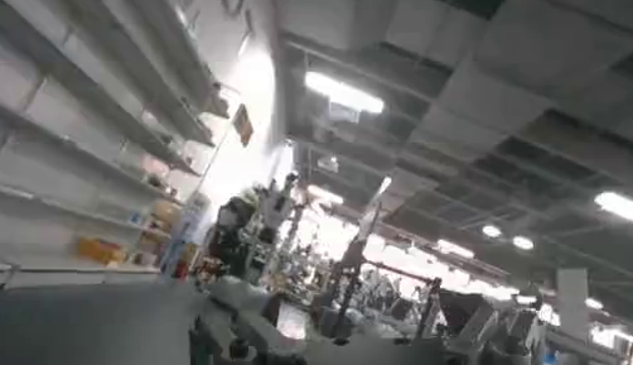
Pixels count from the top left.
Depth comparison between the point at x=6, y=61 and the point at x=367, y=67: which is farther?
1) the point at x=367, y=67
2) the point at x=6, y=61
-> 1
Give me the range from the camera to the ceiling lights at x=342, y=91.
1) 4.35 m
2) 6.34 m
-> 2
The point at x=102, y=18 — depth?
1) 3.26 m
2) 2.19 m
3) 0.98 m
4) 1.46 m
-> 2
What depth does the camera see the point at x=626, y=22 at?
1) 5.23 m
2) 2.91 m
3) 1.62 m
4) 9.41 m
-> 2
When you look at this picture and think about how far things are from the camera, which would you say is nearer, the point at x=565, y=173 or the point at x=85, y=190?
1) the point at x=565, y=173
2) the point at x=85, y=190
-> 2
Could you tell me how far apart the ceiling lights at x=342, y=91 and the point at x=6, y=61 really are?
1) 0.51 m
2) 4.86 m
3) 2.29 m
4) 1.08 m
-> 2
